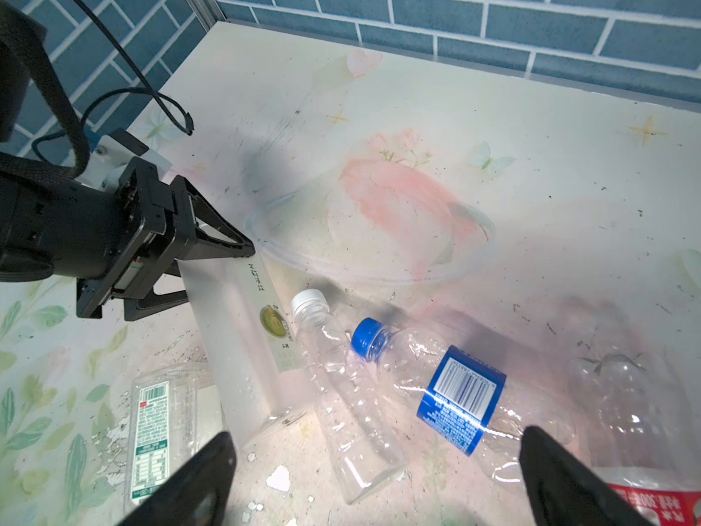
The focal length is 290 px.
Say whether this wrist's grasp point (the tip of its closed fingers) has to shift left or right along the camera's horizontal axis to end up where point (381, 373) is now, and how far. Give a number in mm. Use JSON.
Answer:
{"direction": "right", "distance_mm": 22}

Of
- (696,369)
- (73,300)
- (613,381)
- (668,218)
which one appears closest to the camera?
(613,381)

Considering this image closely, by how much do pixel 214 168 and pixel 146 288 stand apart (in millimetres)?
233

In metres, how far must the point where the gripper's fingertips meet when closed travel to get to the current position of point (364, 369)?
0.173

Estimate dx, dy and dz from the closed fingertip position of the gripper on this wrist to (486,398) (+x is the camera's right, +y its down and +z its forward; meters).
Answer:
(0.081, 0.026, 0.087)

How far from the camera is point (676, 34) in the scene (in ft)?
0.853

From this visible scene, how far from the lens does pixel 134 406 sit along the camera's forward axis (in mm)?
242

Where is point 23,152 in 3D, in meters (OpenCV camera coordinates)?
(-0.456, -0.145, 0.464)

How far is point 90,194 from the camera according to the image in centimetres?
20.5

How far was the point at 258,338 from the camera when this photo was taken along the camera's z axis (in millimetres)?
230

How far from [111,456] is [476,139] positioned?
18.82 inches

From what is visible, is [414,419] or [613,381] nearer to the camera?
[613,381]

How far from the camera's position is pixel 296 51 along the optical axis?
0.463m

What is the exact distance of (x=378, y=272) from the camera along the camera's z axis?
0.293 m

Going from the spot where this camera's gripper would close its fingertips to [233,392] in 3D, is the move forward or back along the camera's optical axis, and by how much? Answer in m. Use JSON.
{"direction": "forward", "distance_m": 0.122}

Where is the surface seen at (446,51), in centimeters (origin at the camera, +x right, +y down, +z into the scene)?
(13.1, -26.6, 40.1)

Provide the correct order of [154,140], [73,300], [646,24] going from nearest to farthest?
[646,24], [73,300], [154,140]

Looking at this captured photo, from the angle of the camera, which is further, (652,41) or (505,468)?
(652,41)

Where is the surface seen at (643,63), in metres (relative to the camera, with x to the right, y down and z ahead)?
(0.301, -0.192, 0.289)

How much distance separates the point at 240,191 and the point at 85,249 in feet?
0.674

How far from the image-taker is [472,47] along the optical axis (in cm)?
37.9

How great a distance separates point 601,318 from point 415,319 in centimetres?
15.0

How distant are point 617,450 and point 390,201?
0.257 meters

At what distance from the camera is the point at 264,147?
40.4 cm

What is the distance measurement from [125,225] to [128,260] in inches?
0.88

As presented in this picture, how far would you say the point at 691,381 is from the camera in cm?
19.3

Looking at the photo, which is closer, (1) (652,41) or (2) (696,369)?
(2) (696,369)
